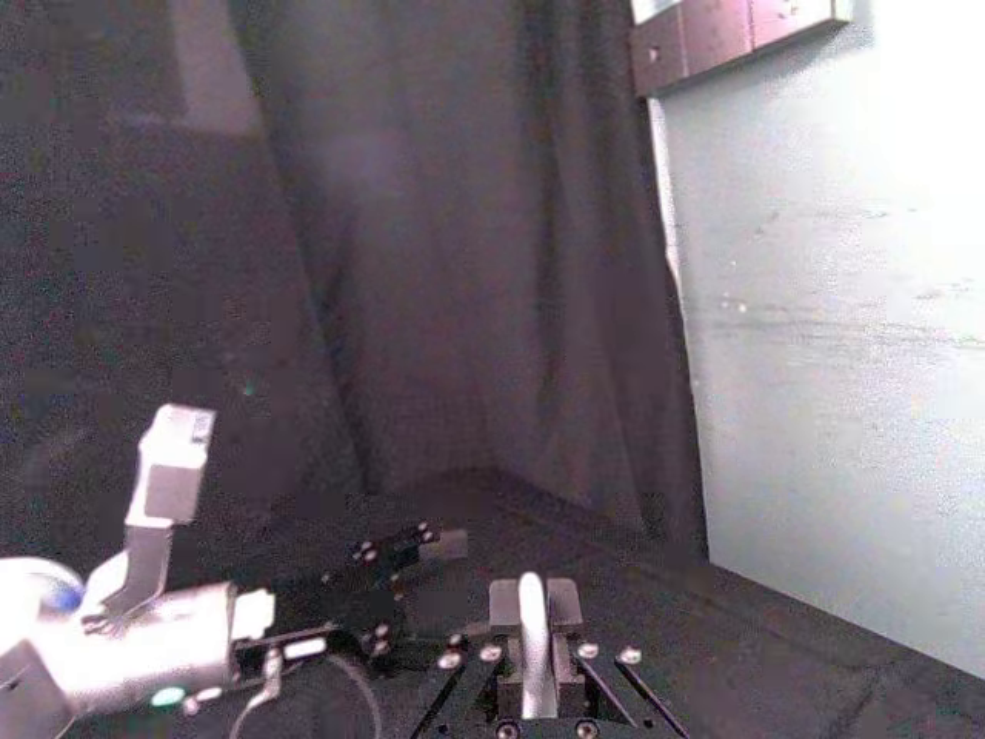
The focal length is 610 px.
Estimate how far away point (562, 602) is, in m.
0.148
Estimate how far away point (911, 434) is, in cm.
66.6
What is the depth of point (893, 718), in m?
0.363
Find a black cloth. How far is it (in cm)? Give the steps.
Pixel: (464, 153)
Opposite edges: (316, 304), (663, 247)
Span in the image = √((663 − 316)² + (304 − 247)²) = 352 px
Physical span ≈ 48.3 cm
Distance from the camera = focal length × physical span / span in the image = 610 × 48.3 / 352 = 83.7 cm
